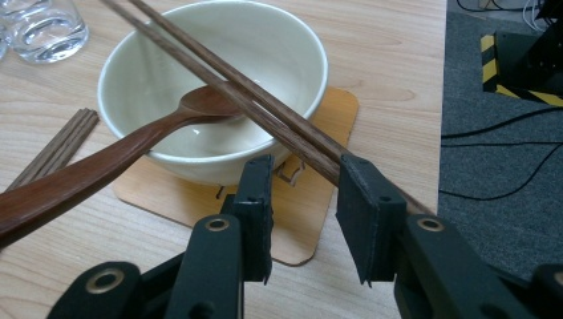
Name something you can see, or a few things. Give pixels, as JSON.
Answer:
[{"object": "chopsticks", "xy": [226, 80]}]

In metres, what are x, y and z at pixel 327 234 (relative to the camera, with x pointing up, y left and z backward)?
(-0.045, -0.028, -0.174)

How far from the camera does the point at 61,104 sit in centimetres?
23.6

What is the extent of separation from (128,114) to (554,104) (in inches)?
52.23

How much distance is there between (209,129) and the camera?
0.214m

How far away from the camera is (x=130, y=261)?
0.170 metres

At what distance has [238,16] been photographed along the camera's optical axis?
0.187 metres

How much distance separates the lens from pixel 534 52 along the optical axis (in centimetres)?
103.7

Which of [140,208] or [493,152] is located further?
[493,152]

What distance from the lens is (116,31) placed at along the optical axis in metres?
0.284

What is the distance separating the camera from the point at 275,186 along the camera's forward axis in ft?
0.618

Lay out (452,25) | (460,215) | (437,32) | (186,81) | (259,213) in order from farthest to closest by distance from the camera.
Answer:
(452,25), (460,215), (437,32), (186,81), (259,213)

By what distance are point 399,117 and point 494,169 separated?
2.813ft

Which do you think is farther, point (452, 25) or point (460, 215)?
point (452, 25)

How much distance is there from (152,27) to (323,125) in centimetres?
12.9

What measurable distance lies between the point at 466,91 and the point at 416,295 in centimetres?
118.9

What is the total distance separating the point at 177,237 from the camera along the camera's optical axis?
0.176 metres

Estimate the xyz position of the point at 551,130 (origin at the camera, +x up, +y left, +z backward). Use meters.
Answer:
(0.092, -0.880, -0.930)
